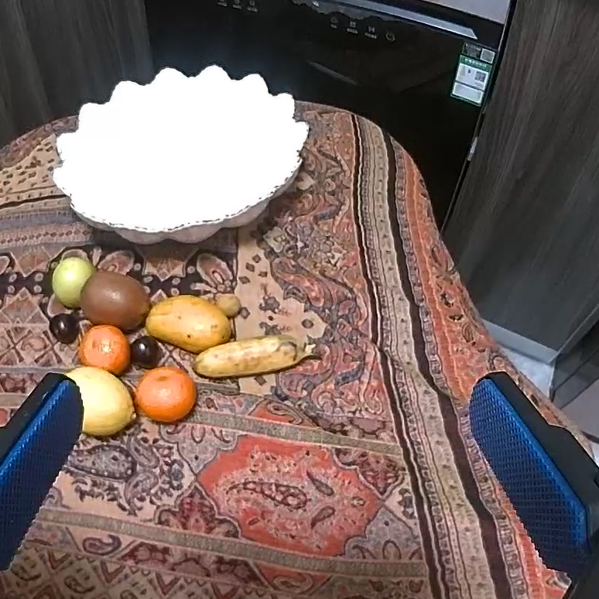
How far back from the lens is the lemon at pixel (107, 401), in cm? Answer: Around 33.3 cm.
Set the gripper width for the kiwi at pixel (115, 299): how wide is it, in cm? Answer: That'd be about 4.4 cm.
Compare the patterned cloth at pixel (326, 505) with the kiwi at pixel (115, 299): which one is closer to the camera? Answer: Pretty sure it's the patterned cloth.
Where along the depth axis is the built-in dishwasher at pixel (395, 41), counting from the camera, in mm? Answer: 588 mm from the camera.
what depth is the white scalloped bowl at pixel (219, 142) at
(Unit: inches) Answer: Estimated at 22.8 in.
